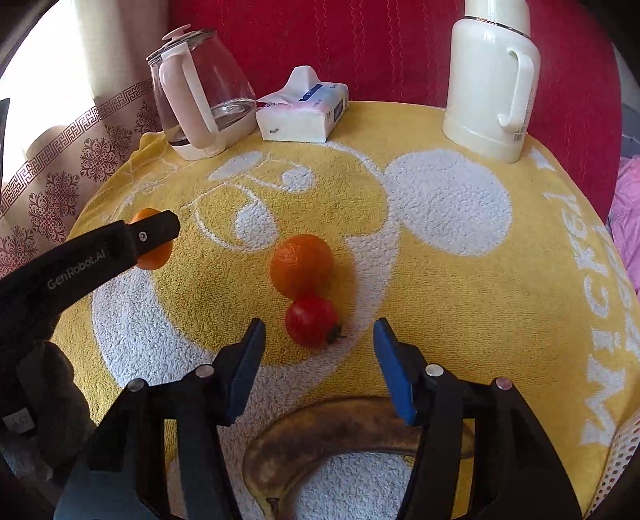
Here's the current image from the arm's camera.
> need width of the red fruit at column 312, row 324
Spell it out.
Three centimetres.
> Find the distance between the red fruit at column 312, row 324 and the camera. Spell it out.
Twelve centimetres.
